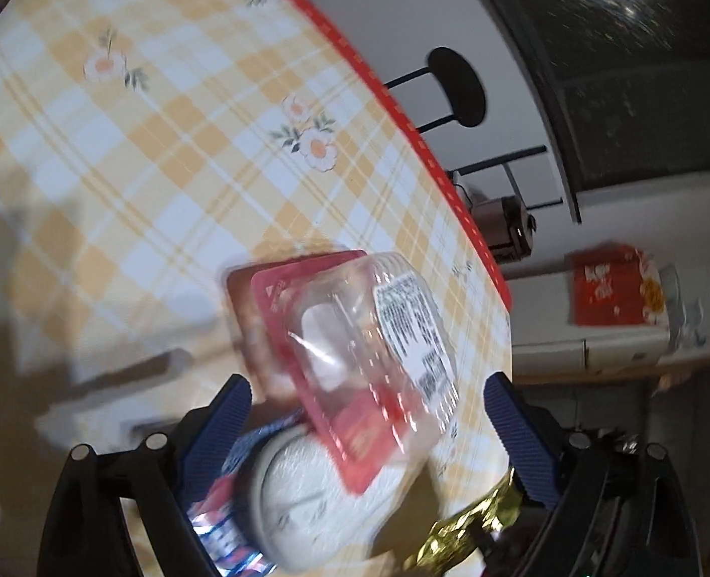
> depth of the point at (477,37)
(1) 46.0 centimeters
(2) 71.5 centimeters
(2) 71.5 centimeters
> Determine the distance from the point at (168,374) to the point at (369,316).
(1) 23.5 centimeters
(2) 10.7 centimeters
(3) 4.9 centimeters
(2) 10.7 centimeters
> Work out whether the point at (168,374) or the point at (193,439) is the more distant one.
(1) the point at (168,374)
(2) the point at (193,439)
(1) the point at (168,374)
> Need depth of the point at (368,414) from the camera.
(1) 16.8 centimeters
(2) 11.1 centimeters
(1) 16.8 centimeters
